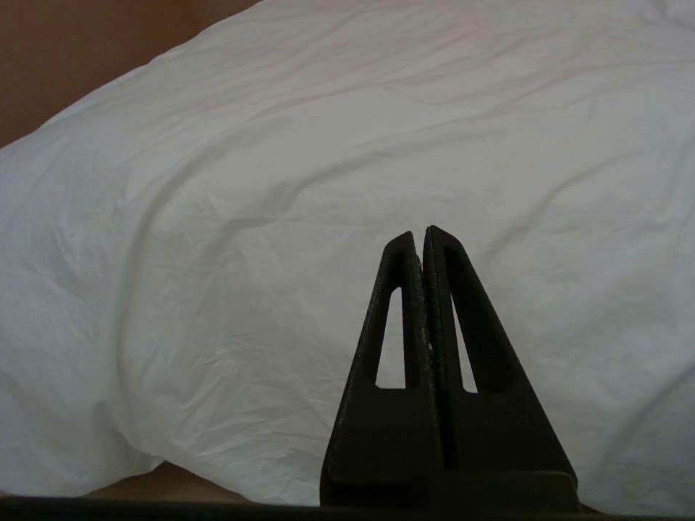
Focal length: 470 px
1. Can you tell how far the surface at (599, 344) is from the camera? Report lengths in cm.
39.5 centimeters
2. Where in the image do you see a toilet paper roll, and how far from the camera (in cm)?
No toilet paper roll in view
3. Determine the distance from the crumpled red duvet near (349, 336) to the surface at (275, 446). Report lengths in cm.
Crumpled red duvet not found
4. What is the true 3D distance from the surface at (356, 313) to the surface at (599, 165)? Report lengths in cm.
26.1 centimeters
